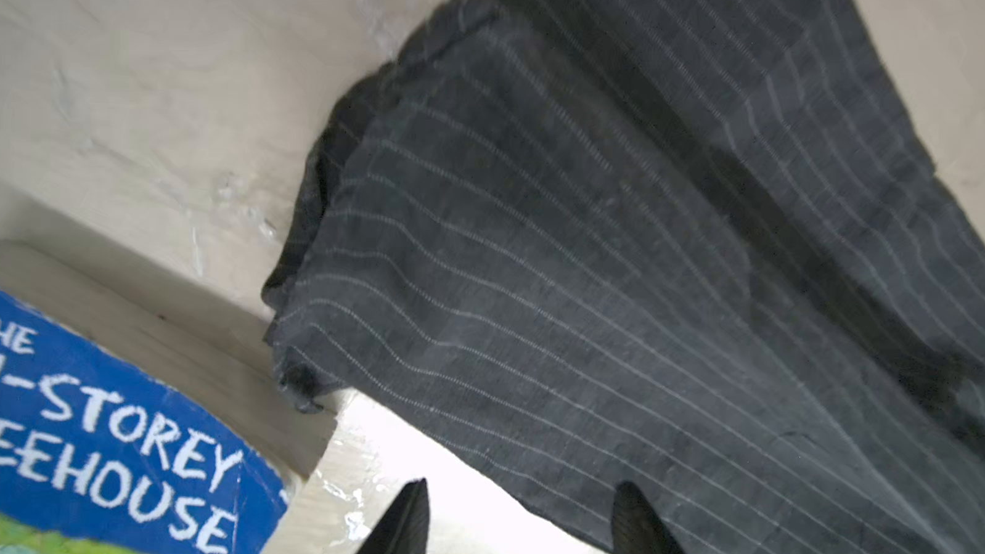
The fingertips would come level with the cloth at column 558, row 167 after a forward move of 2 in.
